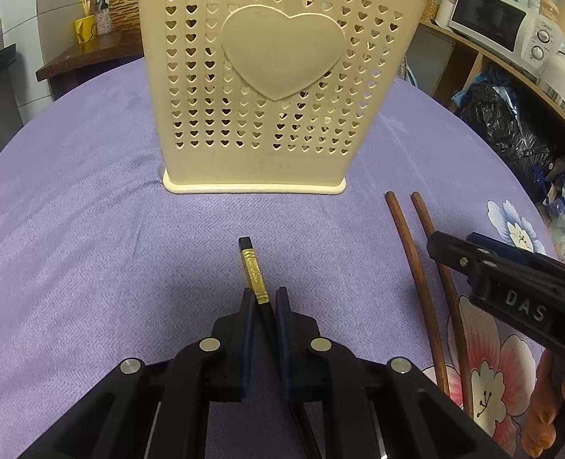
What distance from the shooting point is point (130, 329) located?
0.339ft

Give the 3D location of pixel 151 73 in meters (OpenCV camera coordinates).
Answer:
(-0.060, -0.074, 0.094)

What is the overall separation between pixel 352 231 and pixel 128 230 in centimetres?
14.2

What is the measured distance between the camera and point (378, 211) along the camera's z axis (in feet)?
0.602

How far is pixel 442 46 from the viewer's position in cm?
73.3

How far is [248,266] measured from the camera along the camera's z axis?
0.440ft

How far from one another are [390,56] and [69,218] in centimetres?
21.6

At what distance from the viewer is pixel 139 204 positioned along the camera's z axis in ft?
0.485

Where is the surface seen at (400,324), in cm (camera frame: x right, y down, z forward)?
(6.9, 5.5, 13.3)

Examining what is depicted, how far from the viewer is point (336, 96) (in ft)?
0.406

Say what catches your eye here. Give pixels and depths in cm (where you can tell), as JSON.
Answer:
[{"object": "gold band", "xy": [252, 271]}, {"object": "microwave", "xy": [488, 18]}, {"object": "cream utensil holder", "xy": [277, 86], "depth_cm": 11.2}]

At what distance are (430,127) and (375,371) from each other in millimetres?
363

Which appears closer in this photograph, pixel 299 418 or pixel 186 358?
pixel 186 358

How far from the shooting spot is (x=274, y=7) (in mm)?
78

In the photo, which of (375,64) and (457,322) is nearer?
(375,64)

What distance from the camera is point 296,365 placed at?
7.2 cm

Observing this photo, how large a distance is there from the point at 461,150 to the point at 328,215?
0.927 feet

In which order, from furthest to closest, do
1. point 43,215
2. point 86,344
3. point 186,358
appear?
1. point 43,215
2. point 86,344
3. point 186,358
